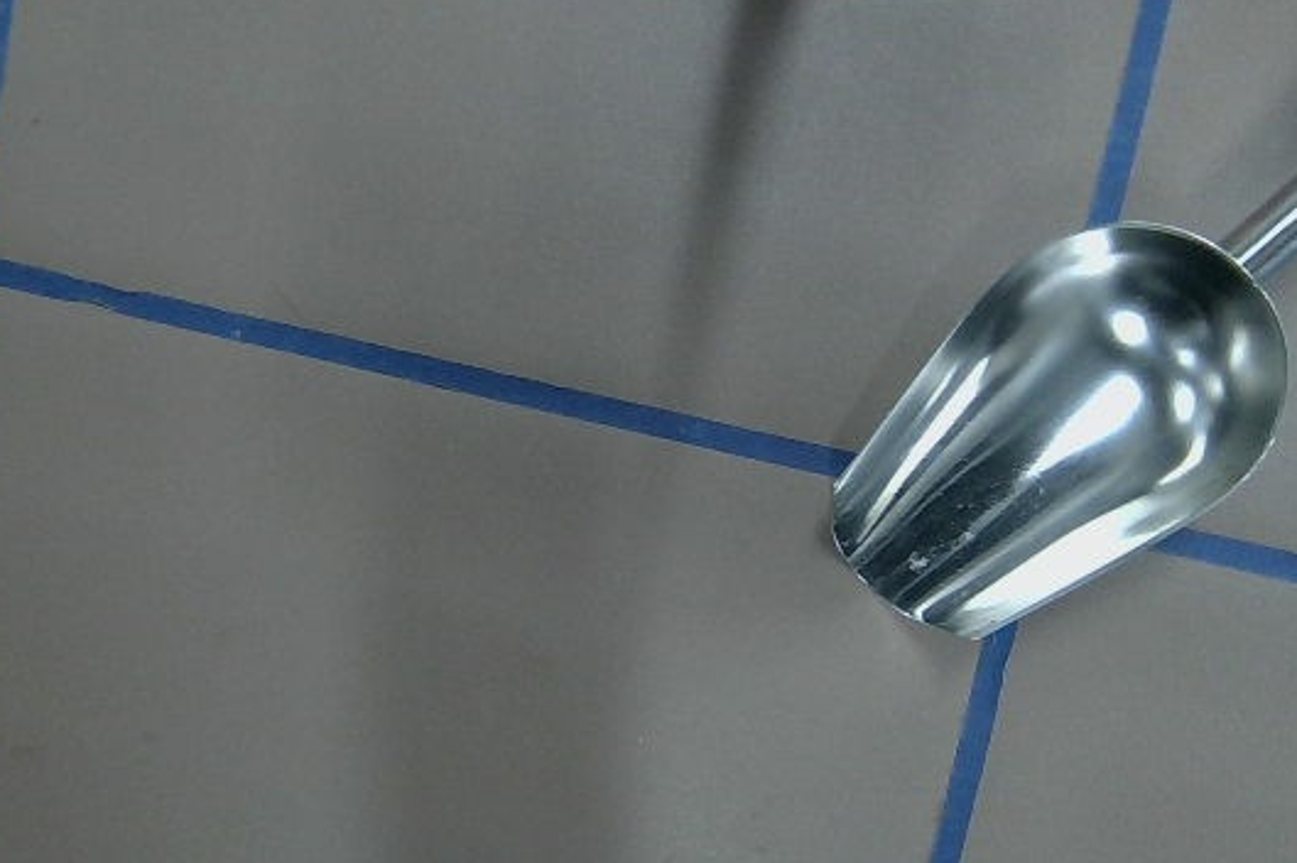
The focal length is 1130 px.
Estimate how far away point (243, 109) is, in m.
0.41
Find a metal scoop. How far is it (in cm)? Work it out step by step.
Location: (1106, 391)
Endpoints: (1060, 240), (1213, 503)
Apparent size = √((1213 - 1060)² + (503 - 240)²) = 304 px
Actual size ≈ 9.5 cm
Depth = focal length · actual size / apparent size = 1130 · 9.5 / 304 = 35.3 cm
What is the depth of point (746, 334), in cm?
39.7
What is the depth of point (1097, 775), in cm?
39.0
